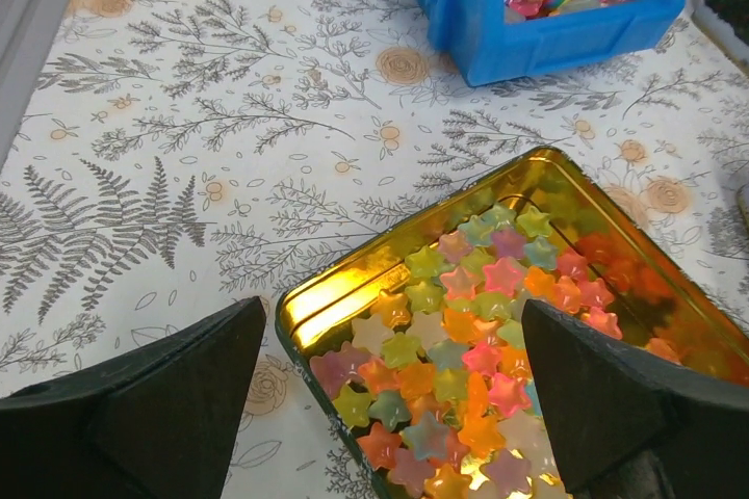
Is the target, the gold tray at pixel (541, 181), left or right of where the fingers are? Answer: right
Ignoring left-right and up-down, how far ahead of the fingers along the gripper's pointing direction is the gold tray at pixel (541, 181), in millimeters? No need to be exact. Answer: ~110mm
